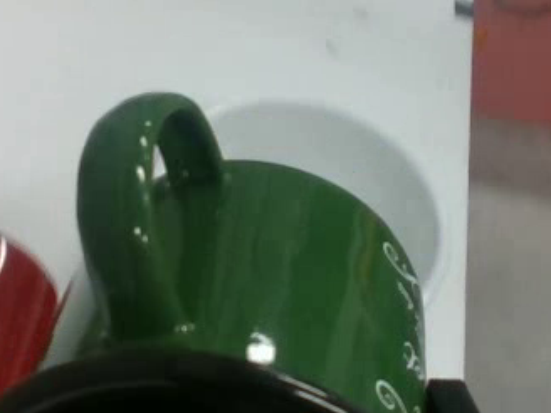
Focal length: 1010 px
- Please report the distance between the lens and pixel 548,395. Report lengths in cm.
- About 134.7 cm
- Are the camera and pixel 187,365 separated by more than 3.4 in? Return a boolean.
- True
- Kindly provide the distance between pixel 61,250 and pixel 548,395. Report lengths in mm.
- About 976 mm
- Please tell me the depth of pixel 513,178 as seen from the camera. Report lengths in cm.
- About 153.9 cm
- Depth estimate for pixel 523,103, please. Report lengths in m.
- About 1.501 m
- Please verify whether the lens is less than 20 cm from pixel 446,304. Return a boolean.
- False
